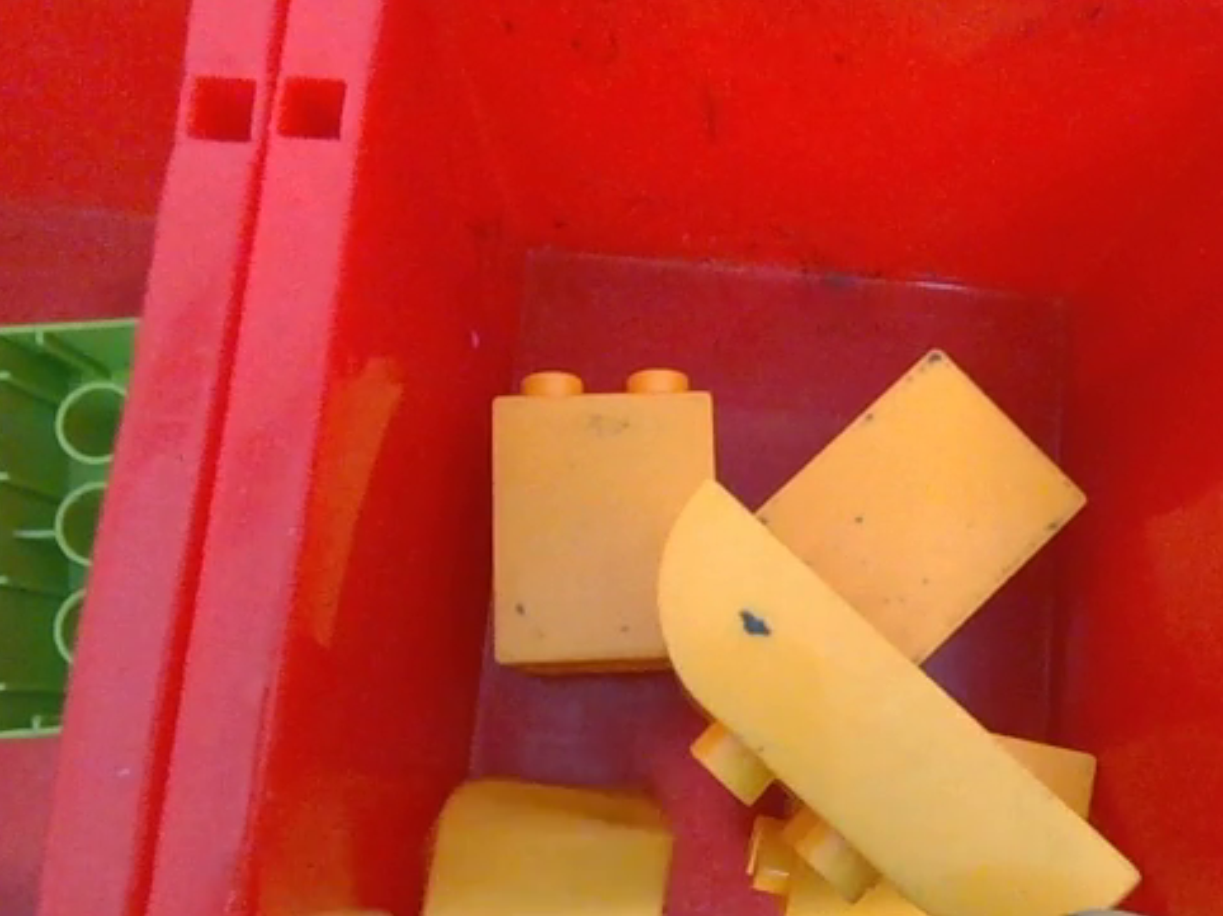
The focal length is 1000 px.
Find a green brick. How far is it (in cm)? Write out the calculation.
Pixel: (52, 526)
Edge pixels: (54, 730), (62, 322)
Apparent span = √((62 - 54)² + (730 - 322)²) = 408 px
Actual span ≈ 6.3 cm
Depth = focal length × actual span / apparent span = 1000 × 6.3 / 408 = 15.4 cm
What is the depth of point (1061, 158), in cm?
13.3
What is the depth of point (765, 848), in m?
0.145
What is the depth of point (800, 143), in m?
0.136
